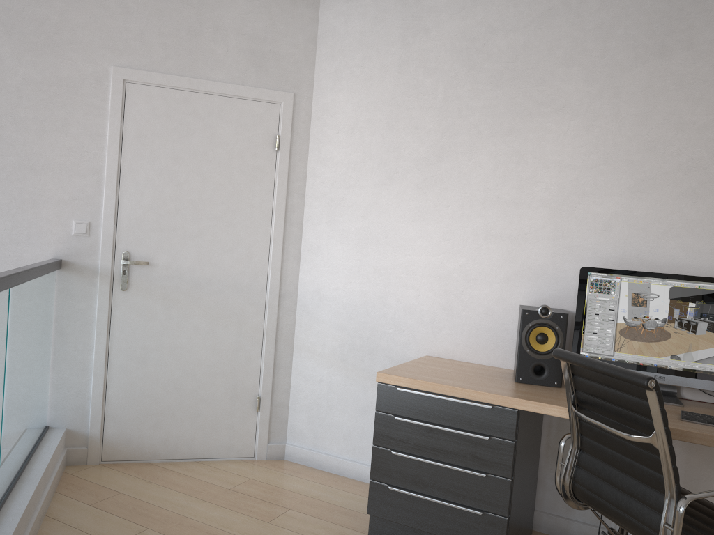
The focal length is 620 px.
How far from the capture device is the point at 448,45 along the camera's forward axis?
3192mm

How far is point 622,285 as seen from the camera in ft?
8.74

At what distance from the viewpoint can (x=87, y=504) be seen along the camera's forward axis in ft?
9.40

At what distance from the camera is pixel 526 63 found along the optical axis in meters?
3.00

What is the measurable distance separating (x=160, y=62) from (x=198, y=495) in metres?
2.26

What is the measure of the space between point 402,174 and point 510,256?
727mm

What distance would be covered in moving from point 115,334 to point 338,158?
156 centimetres

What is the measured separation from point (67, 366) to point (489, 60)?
2.70m

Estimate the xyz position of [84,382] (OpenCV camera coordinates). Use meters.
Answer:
(-1.46, 0.62, 3.31)

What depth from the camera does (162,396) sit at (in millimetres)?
3432

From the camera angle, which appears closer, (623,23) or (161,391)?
(623,23)

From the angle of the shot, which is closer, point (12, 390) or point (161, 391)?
point (12, 390)

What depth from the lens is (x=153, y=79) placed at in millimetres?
3309

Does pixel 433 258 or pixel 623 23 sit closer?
pixel 623 23

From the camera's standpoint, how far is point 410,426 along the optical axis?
2642mm

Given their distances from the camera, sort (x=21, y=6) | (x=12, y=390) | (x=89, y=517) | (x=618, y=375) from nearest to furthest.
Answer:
(x=618, y=375), (x=12, y=390), (x=89, y=517), (x=21, y=6)

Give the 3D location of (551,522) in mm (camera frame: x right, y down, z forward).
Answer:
(921, 1209, 2933)

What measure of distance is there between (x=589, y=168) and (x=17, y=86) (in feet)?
9.35

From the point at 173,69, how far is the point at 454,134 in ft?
5.10

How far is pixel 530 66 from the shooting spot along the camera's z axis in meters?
2.99

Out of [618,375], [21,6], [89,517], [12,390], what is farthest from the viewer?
[21,6]

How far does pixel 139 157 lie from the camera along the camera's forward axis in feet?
10.9

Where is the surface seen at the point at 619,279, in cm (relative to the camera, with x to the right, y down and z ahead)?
(113, 5, 267)
